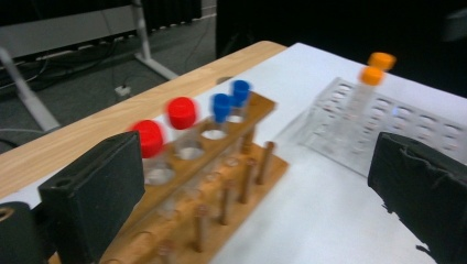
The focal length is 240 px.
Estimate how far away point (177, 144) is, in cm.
16.7
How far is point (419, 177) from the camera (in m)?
0.07
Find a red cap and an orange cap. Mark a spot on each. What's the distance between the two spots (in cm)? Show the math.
Red cap: pixel (181, 107), depth ≈ 15.0 cm
Orange cap: pixel (381, 59), depth ≈ 25.9 cm
Offset in the image plane ≈ 20.5 cm
Depth offset = 25.9 - 15.0 = 10.9 cm
Distance = sqrt(offset in the image plane^2 + depth offset^2) = sqrt(20.5^2 + 10.9^2) = 23.2 cm
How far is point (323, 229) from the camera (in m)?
0.23
